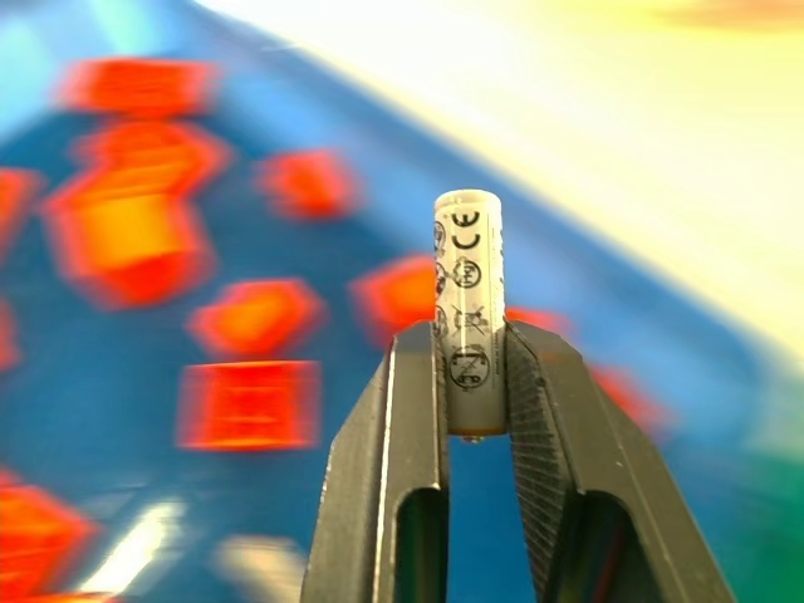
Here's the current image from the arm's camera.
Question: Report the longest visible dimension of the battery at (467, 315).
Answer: Somewhere around 47 mm.

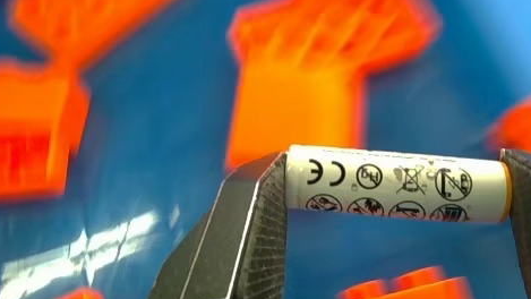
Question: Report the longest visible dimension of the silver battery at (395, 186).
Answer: Somewhere around 48 mm.

